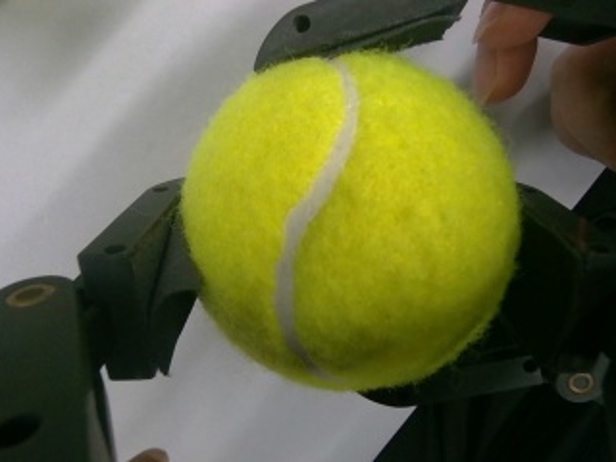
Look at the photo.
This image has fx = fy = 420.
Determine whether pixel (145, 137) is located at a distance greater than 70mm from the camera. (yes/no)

Yes

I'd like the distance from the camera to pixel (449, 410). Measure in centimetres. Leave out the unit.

26.1

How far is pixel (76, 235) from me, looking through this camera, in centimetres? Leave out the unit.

14.6

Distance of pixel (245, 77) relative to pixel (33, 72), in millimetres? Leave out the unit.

68

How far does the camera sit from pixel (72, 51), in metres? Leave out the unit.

0.138

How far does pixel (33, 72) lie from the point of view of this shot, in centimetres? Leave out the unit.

13.6

